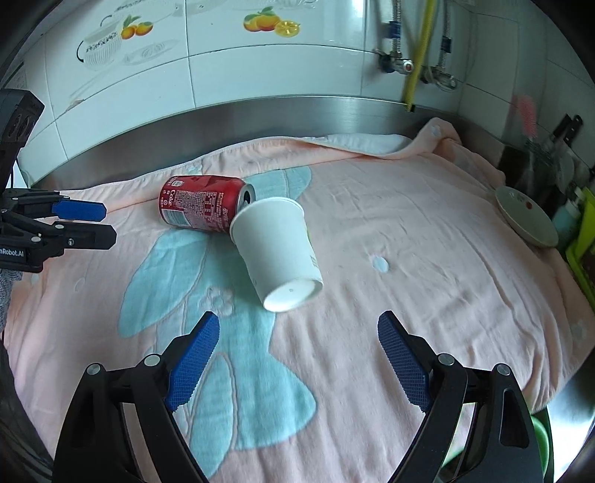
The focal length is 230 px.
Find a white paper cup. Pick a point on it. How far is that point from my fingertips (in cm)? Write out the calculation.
Where the fingertips would meet: at (298, 315), depth ≈ 12.9 cm
White paper cup: at (269, 232), depth ≈ 18.5 cm
Ahead = object depth - fingertip depth = 18.5 - 12.9 = 5.6 cm
Right of the fingertips ≈ -2.3 cm
Down from the fingertips ≈ -5.3 cm
Total distance = sqrt(ahead^2 + right^2 + down^2) = sqrt(5.6^2 + (-2.3)^2 + (-5.3)^2) = 8.0 cm
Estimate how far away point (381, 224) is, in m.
0.276
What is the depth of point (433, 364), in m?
0.066
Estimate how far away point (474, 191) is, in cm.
33.5
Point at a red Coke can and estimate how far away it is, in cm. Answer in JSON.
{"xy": [207, 201], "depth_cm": 22.1}
